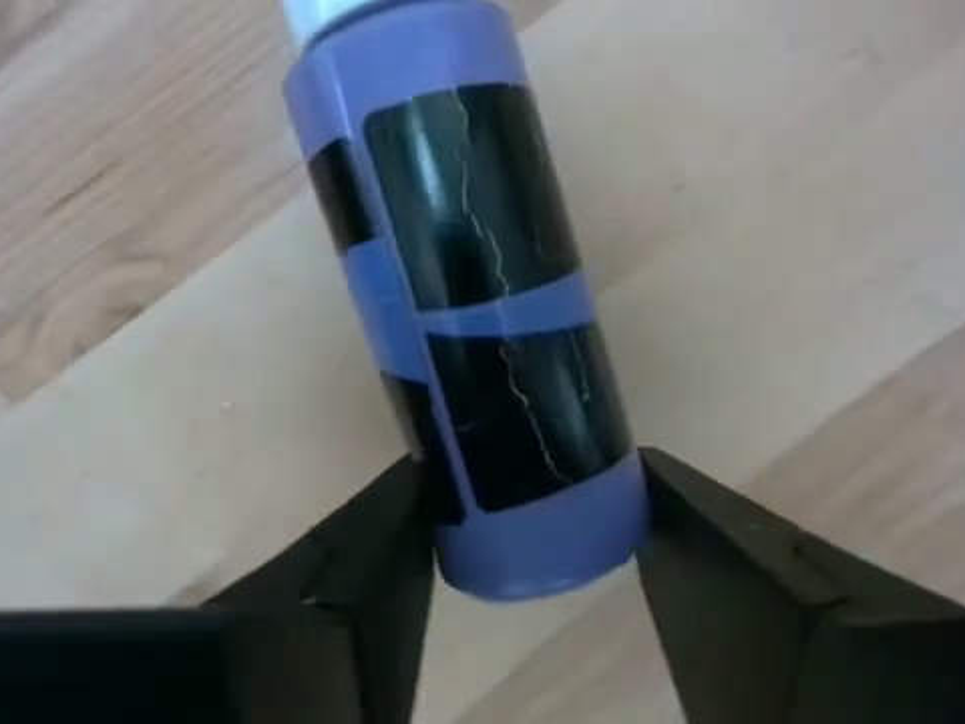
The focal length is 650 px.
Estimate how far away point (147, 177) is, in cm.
10.9
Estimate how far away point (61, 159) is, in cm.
10.8
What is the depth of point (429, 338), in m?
0.084
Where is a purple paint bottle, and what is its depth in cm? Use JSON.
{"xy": [407, 91], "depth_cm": 7.9}
